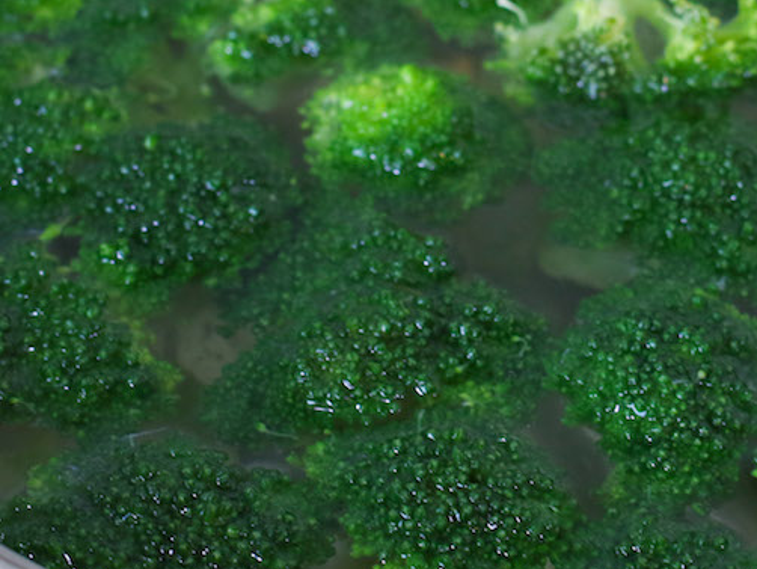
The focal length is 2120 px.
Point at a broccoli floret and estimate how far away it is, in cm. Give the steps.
Location: (380, 362)
Edge pixels: (208, 393), (540, 332)
Size in pixels = √((540 − 208)² + (393 − 332)²) = 338 px
Physical size ≈ 6.1 cm
Depth = focal length × physical size / size in pixels = 2120 × 6.1 / 338 = 38.3 cm
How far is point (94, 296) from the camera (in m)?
0.393
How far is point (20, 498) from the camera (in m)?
0.363
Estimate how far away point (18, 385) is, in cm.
38.2
